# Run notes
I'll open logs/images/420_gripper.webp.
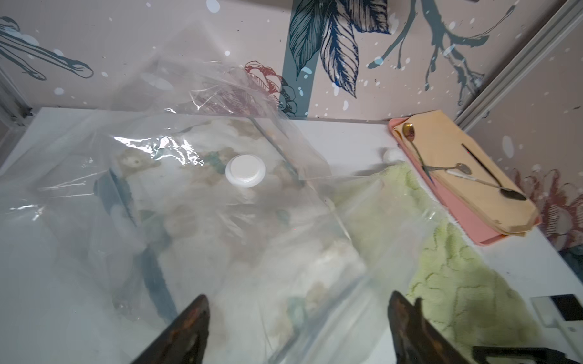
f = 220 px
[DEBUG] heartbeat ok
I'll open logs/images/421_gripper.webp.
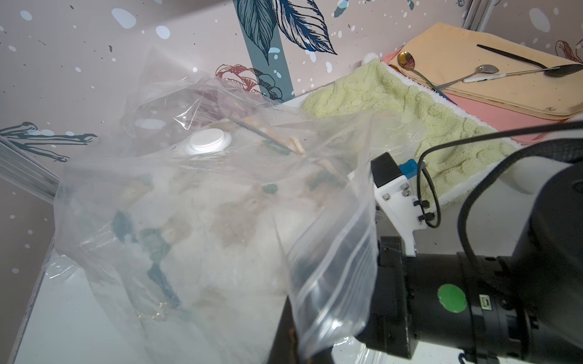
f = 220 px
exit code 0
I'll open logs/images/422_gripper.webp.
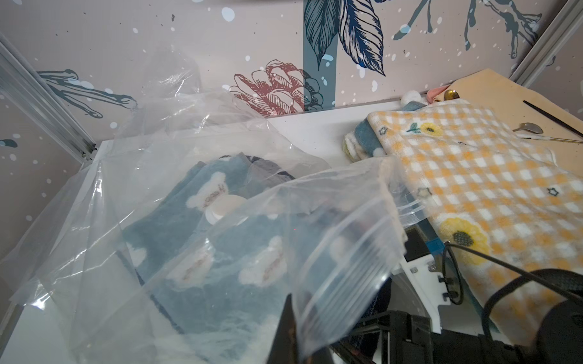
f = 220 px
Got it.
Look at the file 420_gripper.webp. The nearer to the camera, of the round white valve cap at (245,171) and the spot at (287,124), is the round white valve cap at (245,171).
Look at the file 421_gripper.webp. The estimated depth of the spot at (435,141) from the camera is 14.8 inches.
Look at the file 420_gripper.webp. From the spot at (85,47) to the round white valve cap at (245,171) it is 15.9 inches.
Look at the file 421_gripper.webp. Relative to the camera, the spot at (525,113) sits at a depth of 16.0 inches.
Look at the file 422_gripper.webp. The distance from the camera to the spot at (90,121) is 20.1 inches.
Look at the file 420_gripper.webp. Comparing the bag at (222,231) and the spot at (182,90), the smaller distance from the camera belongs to the bag at (222,231).
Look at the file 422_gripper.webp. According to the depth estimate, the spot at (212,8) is 16.2 inches from the camera.
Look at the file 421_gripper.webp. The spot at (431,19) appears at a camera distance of 24.1 inches.
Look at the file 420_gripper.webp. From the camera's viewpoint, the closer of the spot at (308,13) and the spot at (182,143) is the spot at (182,143).
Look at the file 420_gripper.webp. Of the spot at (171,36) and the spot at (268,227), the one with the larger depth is the spot at (171,36).
